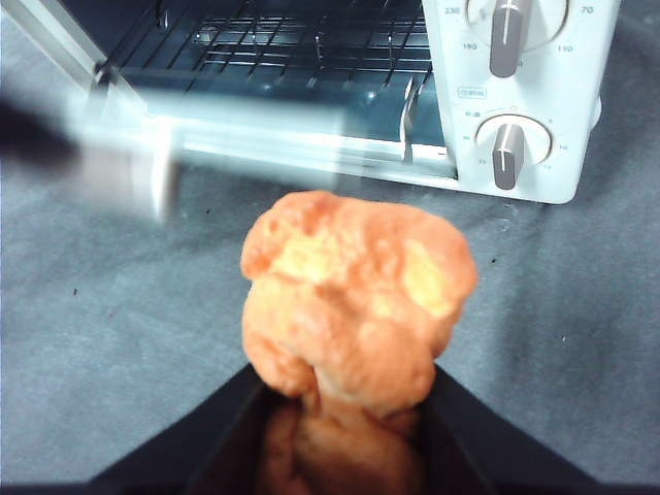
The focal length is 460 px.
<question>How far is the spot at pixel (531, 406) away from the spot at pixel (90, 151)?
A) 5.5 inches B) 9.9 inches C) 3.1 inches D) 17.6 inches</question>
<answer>D</answer>
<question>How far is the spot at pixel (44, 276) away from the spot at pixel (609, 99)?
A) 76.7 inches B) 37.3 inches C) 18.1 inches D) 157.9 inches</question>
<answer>C</answer>
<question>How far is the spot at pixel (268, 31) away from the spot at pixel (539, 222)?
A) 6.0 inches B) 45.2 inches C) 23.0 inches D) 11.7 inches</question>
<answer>D</answer>
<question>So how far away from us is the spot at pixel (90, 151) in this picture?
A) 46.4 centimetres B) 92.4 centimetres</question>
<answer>A</answer>
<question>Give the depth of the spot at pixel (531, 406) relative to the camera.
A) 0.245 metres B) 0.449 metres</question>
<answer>A</answer>
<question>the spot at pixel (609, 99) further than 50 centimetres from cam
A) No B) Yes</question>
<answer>A</answer>
